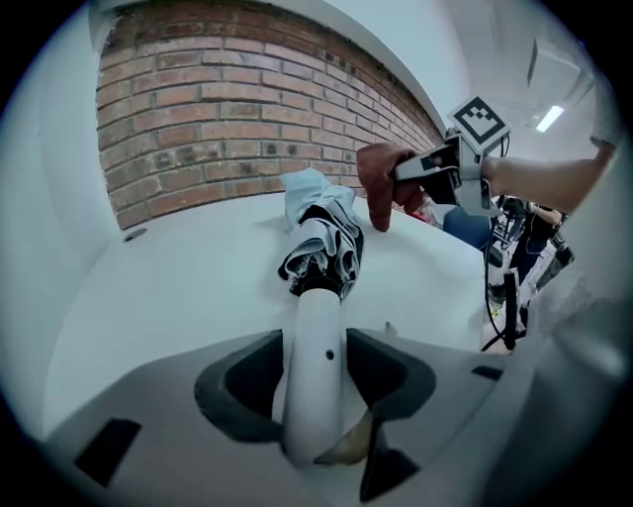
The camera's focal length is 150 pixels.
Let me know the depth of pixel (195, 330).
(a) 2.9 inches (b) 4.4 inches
b
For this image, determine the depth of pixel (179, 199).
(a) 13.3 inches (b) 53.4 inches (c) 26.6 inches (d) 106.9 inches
a
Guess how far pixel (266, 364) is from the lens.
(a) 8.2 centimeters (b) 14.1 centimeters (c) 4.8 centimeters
a
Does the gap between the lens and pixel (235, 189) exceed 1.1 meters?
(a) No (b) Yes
a
